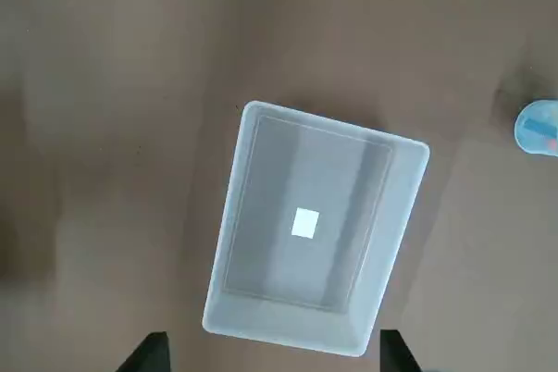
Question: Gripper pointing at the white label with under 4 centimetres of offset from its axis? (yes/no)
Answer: Yes

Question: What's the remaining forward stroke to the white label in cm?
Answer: Approx. 42.1 centimetres

